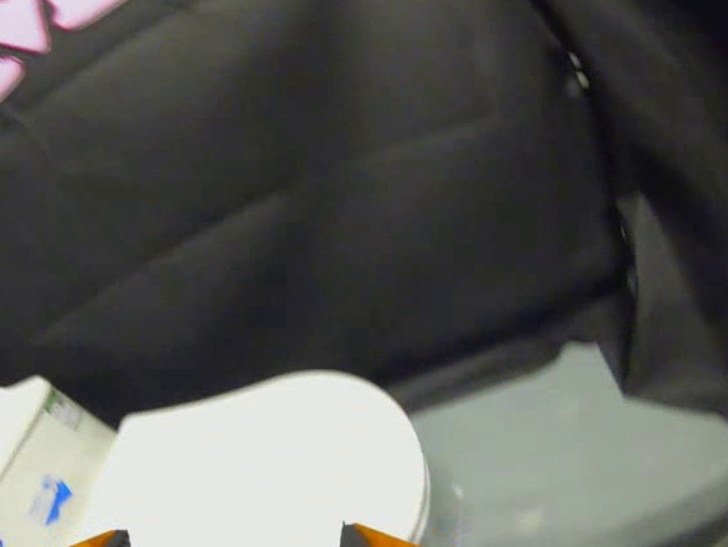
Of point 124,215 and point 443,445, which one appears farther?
point 443,445

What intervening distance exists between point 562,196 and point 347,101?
388 millimetres

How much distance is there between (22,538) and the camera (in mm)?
290

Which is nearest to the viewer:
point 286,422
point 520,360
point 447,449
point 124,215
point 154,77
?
point 286,422

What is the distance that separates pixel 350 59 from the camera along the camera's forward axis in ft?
1.716

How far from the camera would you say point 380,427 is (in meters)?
0.368

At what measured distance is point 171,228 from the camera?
23.66 inches

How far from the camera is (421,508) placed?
0.955 feet

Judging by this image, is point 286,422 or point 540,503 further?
point 540,503

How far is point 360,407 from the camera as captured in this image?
1.302 feet

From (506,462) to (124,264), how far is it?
71.5 cm

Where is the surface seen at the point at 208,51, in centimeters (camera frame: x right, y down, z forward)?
(-17.3, -35.6, 48.4)

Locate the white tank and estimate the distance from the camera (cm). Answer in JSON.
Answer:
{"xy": [1, 488], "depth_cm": 31.1}

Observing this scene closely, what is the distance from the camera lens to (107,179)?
0.546 metres

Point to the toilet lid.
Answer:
(250, 507)

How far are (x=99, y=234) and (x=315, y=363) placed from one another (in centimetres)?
46.0

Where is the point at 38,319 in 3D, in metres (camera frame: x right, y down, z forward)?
(-0.609, 0.077, 0.639)

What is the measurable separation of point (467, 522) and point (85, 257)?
2.548 ft

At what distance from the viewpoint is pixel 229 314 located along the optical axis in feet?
2.264
